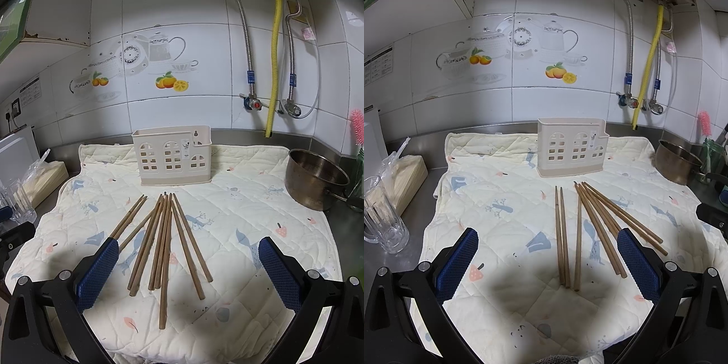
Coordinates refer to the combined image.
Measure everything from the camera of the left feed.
Along the optical axis, the spot at pixel (73, 76) is offset behind the steel pot at (316, 179) by 16.2cm.
Of the spot at pixel (85, 272) and the spot at pixel (93, 58), the lower depth value goes to the spot at pixel (85, 272).
Measured from the camera, the farther of the spot at pixel (116, 255) and the spot at pixel (308, 205) is the spot at pixel (308, 205).
The distance between the camera and the spot at pixel (221, 332) comes out to 14.8cm.
The range from the camera to the spot at pixel (143, 255) is 26.6cm.
Measured in 3D, the distance from the steel pot at (316, 179) to the spot at pixel (85, 272) is 40.1cm.
